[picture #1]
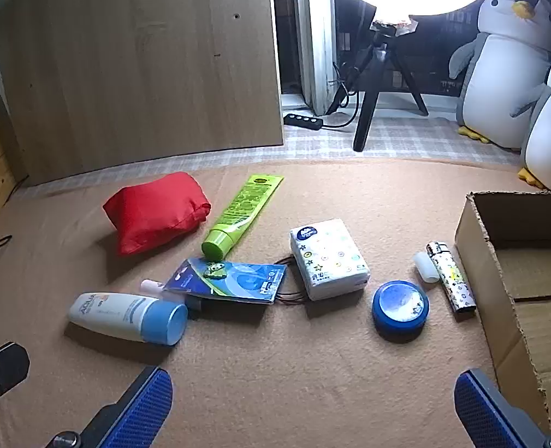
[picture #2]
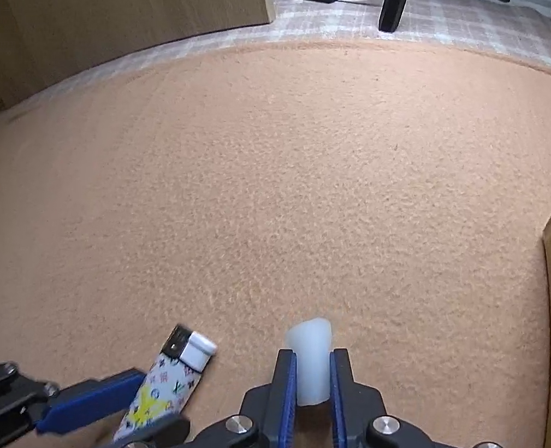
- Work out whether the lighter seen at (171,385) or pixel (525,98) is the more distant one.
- Looks like pixel (525,98).
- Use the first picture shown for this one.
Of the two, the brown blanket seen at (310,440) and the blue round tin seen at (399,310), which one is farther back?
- The farther one is the blue round tin.
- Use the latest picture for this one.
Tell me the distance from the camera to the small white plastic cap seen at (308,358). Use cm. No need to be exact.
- The depth is 11 centimeters.
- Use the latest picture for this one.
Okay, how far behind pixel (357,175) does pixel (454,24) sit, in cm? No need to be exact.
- About 7 centimeters.
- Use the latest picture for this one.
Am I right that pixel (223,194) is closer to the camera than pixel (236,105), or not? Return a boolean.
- True
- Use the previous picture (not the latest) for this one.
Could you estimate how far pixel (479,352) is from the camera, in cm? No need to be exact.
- 23 centimeters or so.
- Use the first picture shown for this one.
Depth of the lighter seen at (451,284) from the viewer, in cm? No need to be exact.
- The camera is 28 centimeters from the lighter seen at (451,284).
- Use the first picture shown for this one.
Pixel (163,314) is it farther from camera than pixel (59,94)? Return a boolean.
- False
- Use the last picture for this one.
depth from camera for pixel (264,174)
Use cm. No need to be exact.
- I'd say 19 centimeters.
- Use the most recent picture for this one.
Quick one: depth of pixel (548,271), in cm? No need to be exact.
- Maybe 12 centimeters.
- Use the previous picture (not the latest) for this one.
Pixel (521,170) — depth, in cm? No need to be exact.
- The camera is 40 centimeters from pixel (521,170).
